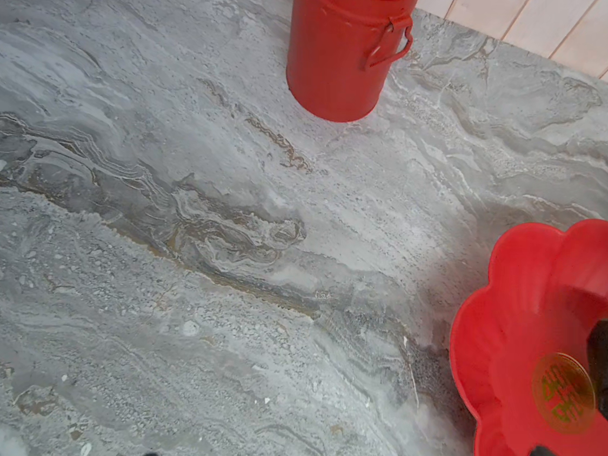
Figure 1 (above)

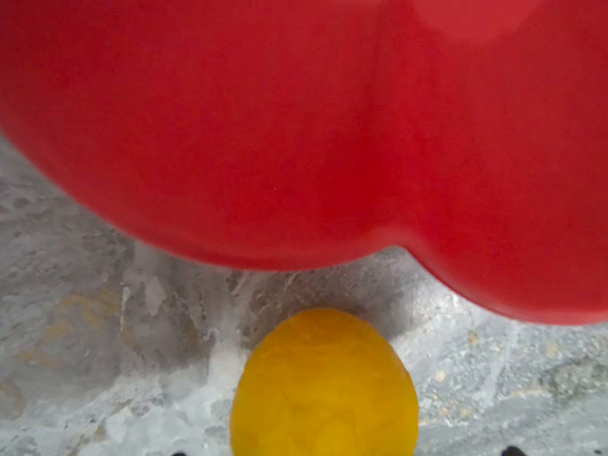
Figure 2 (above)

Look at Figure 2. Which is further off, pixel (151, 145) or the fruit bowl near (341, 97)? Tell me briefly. It's the fruit bowl near (341, 97).
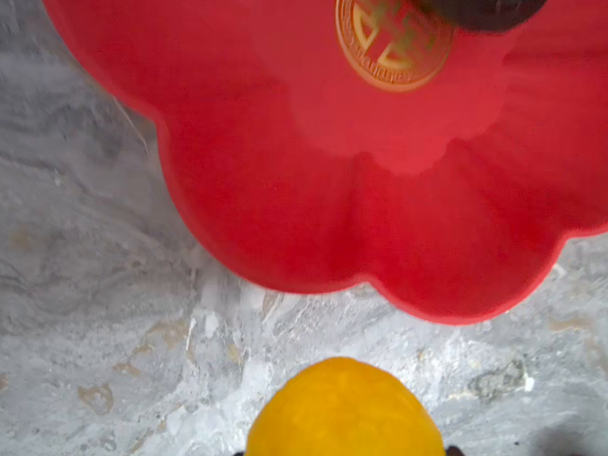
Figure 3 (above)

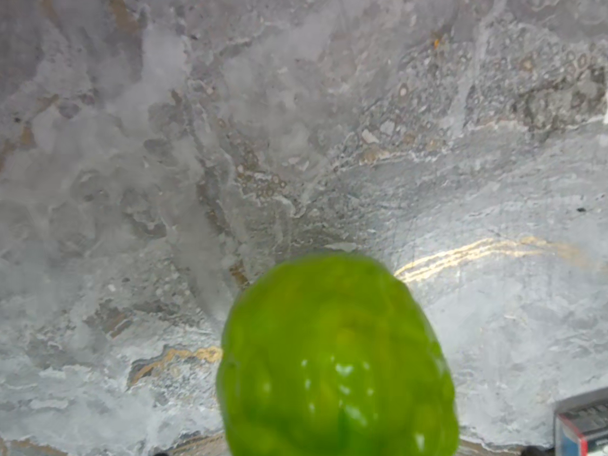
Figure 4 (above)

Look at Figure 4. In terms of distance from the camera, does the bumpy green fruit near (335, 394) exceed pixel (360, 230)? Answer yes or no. no
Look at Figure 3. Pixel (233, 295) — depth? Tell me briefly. I'd estimate 18.1 centimeters.
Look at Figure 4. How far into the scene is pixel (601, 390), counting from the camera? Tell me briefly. Somewhere near 15.4 centimeters.
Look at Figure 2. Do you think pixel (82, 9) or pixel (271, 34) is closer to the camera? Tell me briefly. The nearer one is pixel (82, 9).
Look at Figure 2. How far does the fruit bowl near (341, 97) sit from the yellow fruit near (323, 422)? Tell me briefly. Roughly 7.1 centimeters.
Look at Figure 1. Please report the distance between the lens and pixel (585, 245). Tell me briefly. Pixel (585, 245) sits about 27.9 centimeters away.
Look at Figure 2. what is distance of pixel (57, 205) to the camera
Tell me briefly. Depth: 11.5 centimeters.
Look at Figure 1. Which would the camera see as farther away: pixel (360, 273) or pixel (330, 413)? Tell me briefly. Pixel (360, 273) is deeper.
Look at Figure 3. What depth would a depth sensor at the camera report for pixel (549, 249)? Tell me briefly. The camera is 14.0 centimeters from pixel (549, 249).
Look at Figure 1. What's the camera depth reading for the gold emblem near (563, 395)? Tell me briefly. About 26.6 centimeters from the camera.
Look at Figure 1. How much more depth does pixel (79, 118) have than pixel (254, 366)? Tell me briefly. Looks like 6.0 centimeters.
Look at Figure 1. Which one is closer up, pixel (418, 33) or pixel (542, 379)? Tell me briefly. That would be pixel (542, 379).
